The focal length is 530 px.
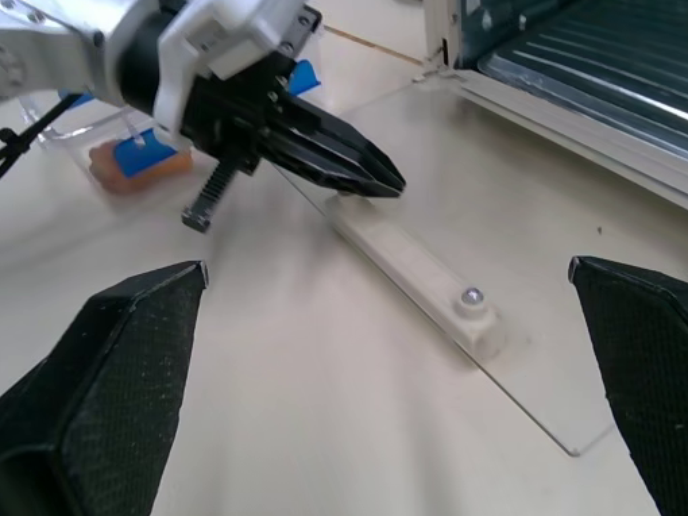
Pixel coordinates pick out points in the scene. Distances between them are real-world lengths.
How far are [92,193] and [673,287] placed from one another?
1.286 ft

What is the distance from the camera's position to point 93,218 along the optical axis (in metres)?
0.37

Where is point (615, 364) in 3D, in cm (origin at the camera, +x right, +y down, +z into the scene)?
(4.5, 1.7, 8.5)

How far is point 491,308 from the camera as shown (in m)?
0.23

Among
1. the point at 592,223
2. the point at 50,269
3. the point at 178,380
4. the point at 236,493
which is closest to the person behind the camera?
the point at 178,380

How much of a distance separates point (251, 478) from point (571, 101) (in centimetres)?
25.8

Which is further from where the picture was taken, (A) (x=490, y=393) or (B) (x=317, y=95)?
(B) (x=317, y=95)

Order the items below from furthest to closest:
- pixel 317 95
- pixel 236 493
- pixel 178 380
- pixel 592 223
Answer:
pixel 317 95 > pixel 592 223 > pixel 236 493 > pixel 178 380

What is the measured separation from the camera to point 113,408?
67mm

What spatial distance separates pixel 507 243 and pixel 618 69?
14.0 centimetres

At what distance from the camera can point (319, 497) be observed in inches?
7.79

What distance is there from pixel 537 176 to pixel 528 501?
7.40 inches

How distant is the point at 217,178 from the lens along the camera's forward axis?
25.6 cm

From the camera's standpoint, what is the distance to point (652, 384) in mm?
74

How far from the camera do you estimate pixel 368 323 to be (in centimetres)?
25.3

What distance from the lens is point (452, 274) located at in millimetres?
247

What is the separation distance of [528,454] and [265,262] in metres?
0.17

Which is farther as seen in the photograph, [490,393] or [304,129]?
[304,129]

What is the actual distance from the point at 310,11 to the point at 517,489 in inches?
8.83

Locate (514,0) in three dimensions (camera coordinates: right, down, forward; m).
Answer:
(0.116, -0.175, 0.352)

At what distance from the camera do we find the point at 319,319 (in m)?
0.26

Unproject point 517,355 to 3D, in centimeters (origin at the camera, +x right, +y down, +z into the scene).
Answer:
(7.3, 4.1, 22.2)

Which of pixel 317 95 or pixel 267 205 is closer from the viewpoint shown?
pixel 267 205
